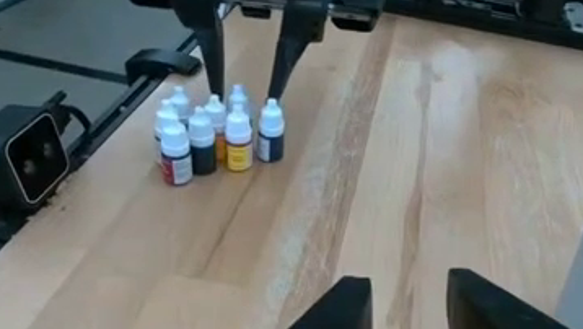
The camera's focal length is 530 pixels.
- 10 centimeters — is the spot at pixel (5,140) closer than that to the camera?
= no
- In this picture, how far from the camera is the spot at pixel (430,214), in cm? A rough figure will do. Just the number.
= 36
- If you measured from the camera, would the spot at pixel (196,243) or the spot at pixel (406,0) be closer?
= spot at pixel (196,243)
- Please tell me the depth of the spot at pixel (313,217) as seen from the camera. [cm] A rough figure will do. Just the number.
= 35
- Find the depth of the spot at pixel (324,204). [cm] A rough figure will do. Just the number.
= 36
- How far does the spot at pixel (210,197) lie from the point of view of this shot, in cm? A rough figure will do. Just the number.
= 36
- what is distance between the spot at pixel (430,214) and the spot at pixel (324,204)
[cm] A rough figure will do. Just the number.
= 7
